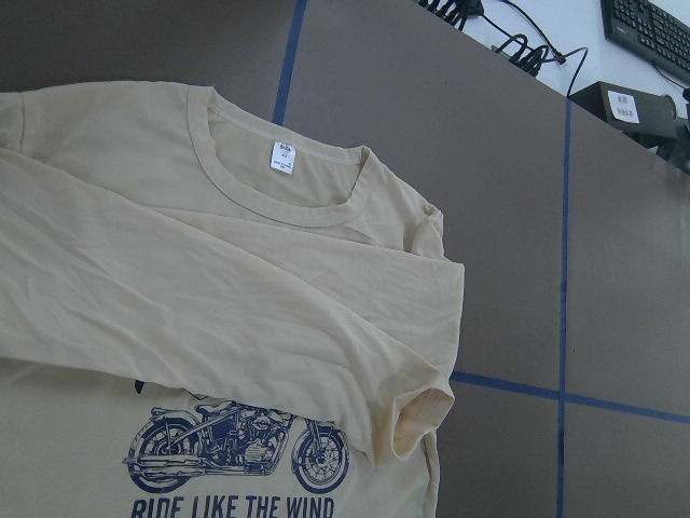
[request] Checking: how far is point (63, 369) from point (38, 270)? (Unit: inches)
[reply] 2.6 inches
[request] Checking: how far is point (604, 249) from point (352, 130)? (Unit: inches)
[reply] 16.0 inches
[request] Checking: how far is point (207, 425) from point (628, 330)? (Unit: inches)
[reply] 22.4 inches
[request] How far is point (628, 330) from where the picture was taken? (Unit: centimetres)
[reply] About 67.3 centimetres from the camera.
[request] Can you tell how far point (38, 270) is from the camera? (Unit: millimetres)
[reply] Maybe 327 millimetres.
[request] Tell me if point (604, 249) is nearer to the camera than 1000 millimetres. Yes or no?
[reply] yes
